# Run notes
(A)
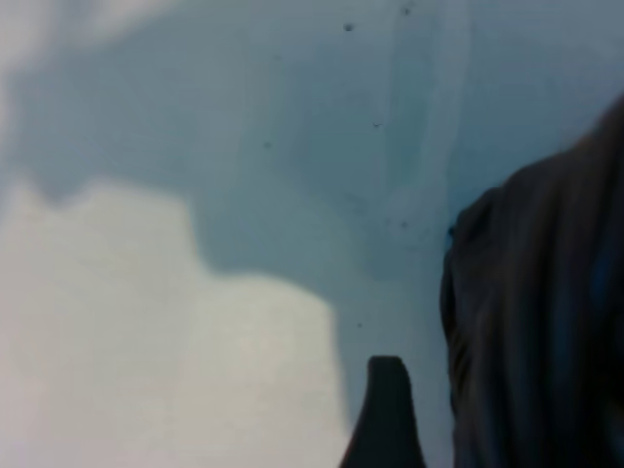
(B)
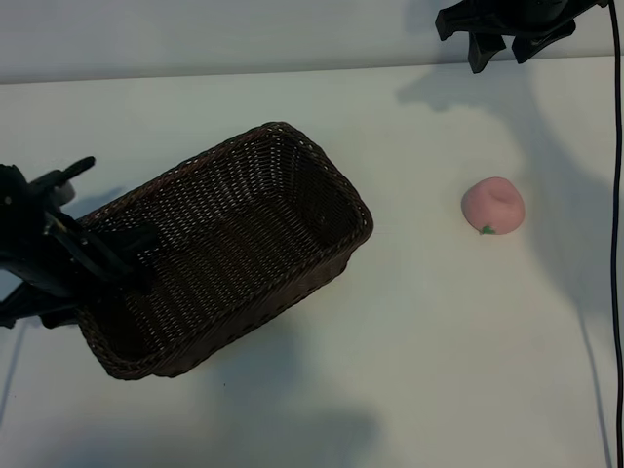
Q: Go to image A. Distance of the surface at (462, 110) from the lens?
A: 13.2 cm
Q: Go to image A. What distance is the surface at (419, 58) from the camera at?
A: 12.7 cm
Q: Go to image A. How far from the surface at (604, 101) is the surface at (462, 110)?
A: 4.1 cm
